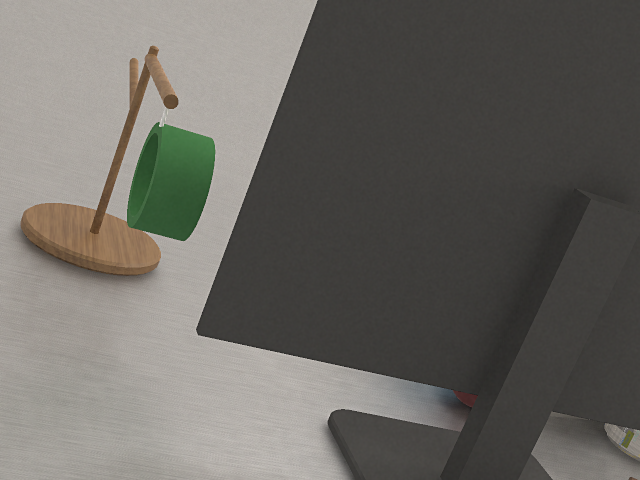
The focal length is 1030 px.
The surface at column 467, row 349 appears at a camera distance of 83.5 centimeters.
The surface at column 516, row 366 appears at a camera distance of 82.2 centimeters.
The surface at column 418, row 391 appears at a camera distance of 105.8 centimeters.
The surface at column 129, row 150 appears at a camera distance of 148.9 centimeters.
